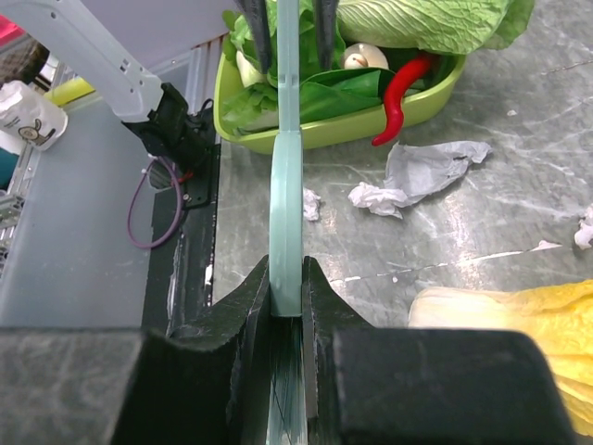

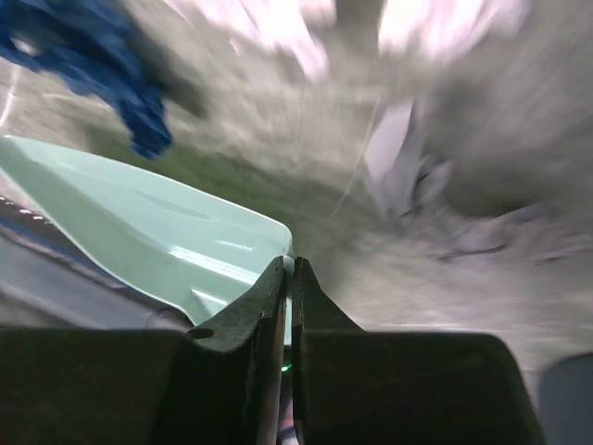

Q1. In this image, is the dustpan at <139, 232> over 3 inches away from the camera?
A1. Yes.

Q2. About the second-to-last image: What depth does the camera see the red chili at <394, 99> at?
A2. 15.7 inches.

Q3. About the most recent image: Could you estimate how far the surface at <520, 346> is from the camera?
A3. 7.8 inches.

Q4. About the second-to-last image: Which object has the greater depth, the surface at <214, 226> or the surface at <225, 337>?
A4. The surface at <214, 226>.

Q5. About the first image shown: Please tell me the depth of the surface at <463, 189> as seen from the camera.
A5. 17.4 inches.

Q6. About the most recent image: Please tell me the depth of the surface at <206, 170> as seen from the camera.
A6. 6.5 inches.

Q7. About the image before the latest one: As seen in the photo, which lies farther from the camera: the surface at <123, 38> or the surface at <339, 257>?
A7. The surface at <123, 38>.

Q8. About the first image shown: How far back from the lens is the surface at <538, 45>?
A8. 18.9 inches.

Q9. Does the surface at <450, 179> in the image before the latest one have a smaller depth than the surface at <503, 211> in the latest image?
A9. No.

